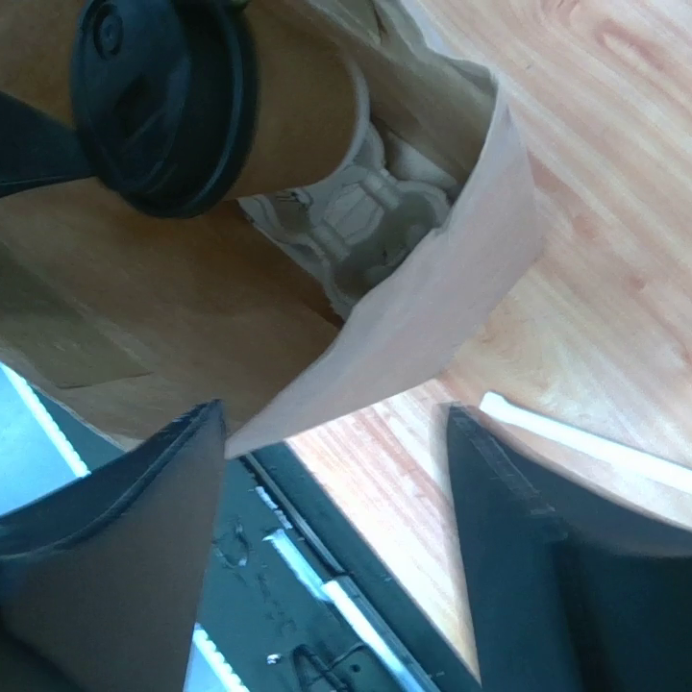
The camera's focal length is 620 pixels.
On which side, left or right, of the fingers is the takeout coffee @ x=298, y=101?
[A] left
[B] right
[A]

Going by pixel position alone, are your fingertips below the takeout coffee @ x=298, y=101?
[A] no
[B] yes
[B]

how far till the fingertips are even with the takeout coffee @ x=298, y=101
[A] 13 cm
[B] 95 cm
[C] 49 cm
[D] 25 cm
[A]

